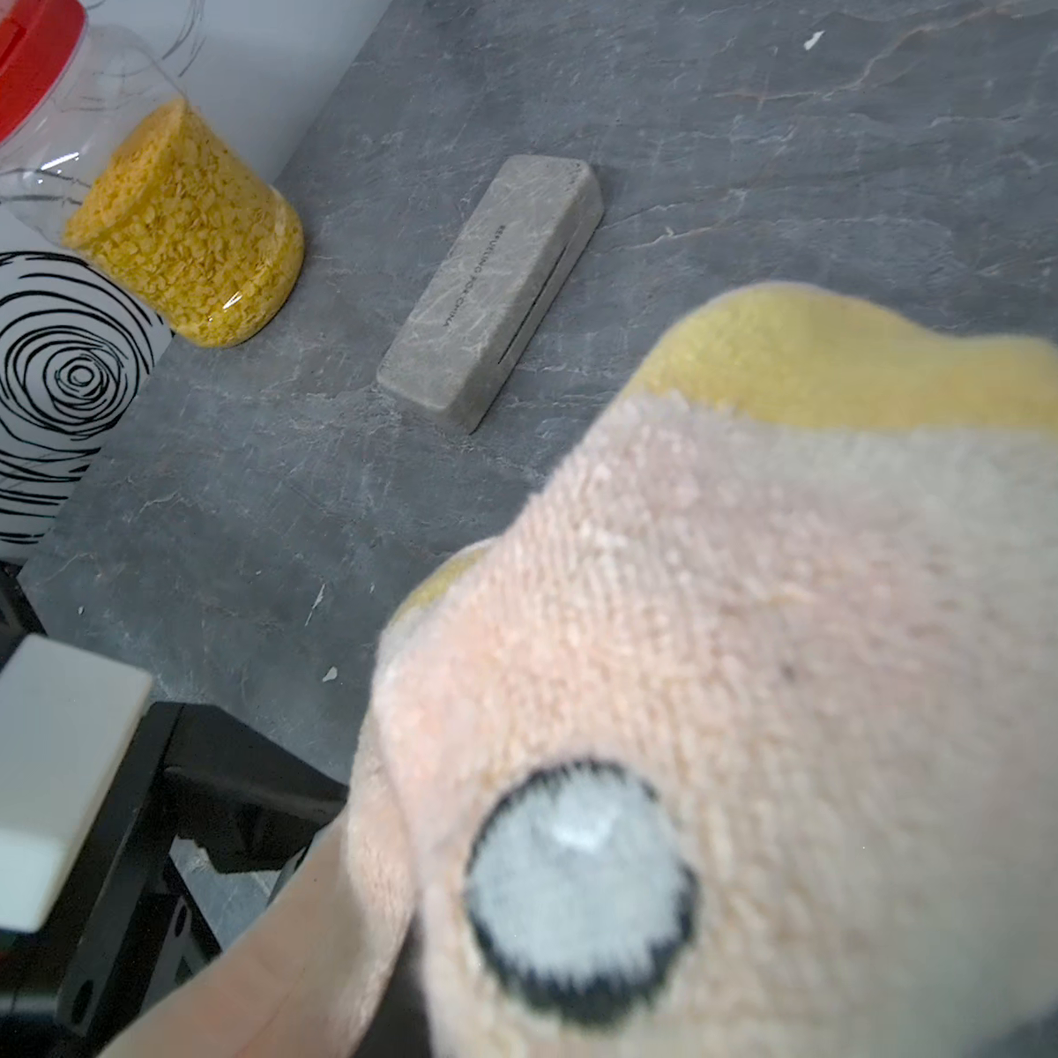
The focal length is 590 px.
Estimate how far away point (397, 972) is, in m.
0.065
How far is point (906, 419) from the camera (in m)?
0.064
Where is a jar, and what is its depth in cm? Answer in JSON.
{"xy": [57, 100], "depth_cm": 34.3}
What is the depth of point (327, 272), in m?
0.470
